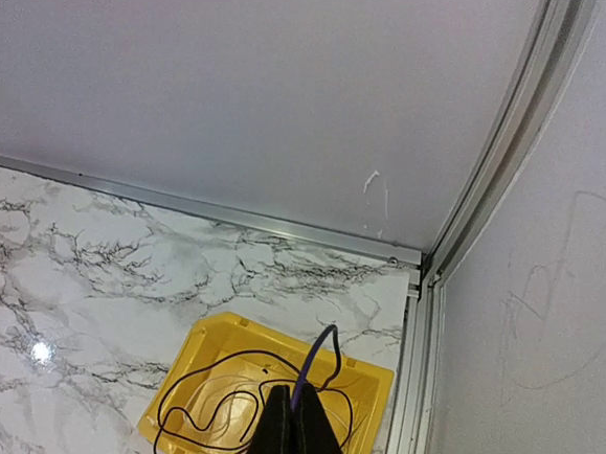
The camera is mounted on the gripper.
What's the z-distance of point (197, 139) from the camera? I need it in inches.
15.1 inches

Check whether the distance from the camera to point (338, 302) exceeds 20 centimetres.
Yes

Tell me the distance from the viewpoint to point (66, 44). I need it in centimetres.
31.0 centimetres

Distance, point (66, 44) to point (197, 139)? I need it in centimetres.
19.8 centimetres

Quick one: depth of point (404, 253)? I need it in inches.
16.9 inches

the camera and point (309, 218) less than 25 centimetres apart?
No

